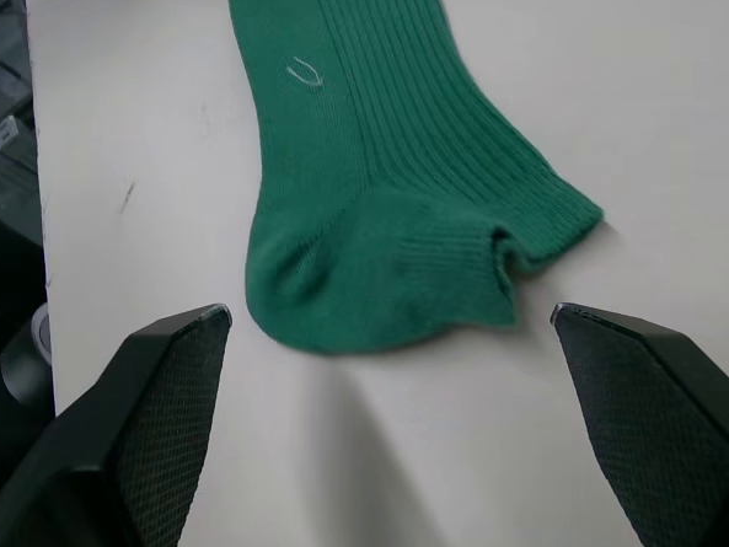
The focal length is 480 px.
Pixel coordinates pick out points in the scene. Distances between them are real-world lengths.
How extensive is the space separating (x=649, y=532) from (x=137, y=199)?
175mm

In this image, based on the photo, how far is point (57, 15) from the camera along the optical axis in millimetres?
259

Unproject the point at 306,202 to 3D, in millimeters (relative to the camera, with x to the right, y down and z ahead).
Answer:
(-18, -22, 145)

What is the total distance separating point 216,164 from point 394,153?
0.214 feet

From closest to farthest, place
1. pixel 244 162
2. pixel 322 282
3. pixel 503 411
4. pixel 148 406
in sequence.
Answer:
pixel 148 406, pixel 503 411, pixel 322 282, pixel 244 162

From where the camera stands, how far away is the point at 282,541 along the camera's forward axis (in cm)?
10.8

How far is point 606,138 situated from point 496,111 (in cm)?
3.0

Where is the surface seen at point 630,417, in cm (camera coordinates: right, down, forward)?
(4.2, 2.3, 7.5)

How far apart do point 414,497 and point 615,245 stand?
72mm

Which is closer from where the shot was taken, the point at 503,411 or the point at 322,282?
the point at 503,411

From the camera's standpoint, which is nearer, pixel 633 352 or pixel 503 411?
pixel 633 352

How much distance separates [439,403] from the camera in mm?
110

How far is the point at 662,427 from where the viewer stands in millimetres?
68

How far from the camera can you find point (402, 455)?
10.9 centimetres

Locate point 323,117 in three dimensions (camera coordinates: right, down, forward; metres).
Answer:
(-0.014, -0.052, 0.158)

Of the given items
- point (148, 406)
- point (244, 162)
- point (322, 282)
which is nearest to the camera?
point (148, 406)

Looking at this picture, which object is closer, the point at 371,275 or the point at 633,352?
the point at 633,352

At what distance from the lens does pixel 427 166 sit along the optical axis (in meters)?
0.138

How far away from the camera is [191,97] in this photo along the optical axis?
0.617ft

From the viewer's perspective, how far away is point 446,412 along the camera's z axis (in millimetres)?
109

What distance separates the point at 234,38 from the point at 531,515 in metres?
0.196

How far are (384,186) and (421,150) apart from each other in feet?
0.051

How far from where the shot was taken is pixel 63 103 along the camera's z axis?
0.219 metres
